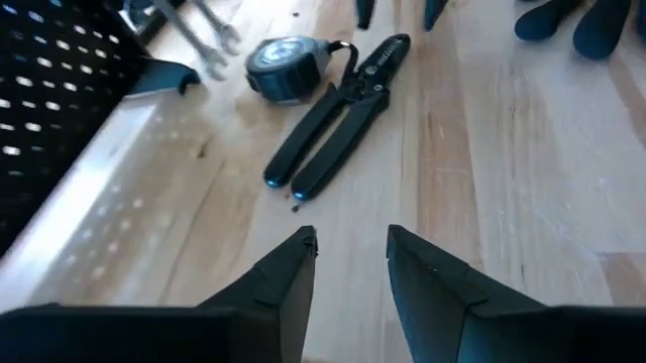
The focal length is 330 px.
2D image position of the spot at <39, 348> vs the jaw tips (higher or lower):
lower
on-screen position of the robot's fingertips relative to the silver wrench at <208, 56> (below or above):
below
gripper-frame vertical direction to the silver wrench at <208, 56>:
up
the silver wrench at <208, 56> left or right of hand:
left
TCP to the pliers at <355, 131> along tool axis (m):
0.11
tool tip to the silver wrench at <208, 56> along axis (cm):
31
